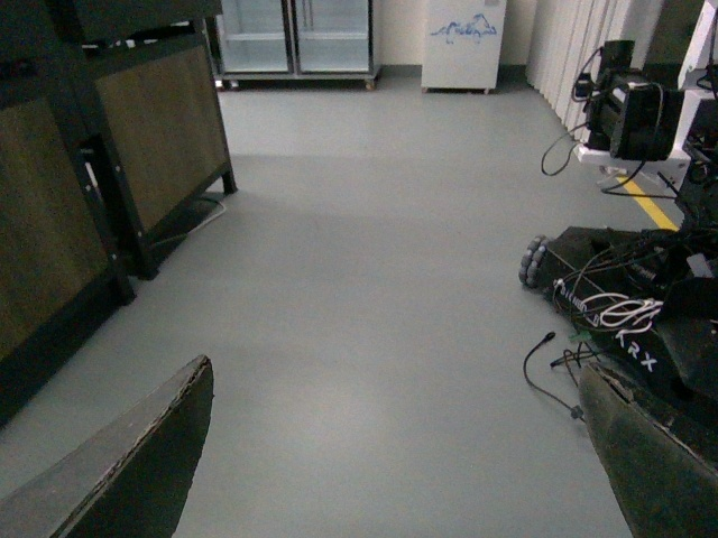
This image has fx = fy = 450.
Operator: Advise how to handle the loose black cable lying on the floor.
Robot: Lift it gently without yanking.
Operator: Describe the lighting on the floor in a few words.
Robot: Dim, with a soft reflected glow.
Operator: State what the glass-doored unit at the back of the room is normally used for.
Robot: It is normally used to store and display items, often chilled ones, behind clear doors.
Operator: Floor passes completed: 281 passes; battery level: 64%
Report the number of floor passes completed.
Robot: 281 passes
Operator: How far apart are the spot at (101,167) and pixel (632,441) in real space, point to point (mm)? Answer in JSON.
Robot: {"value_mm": 1304}
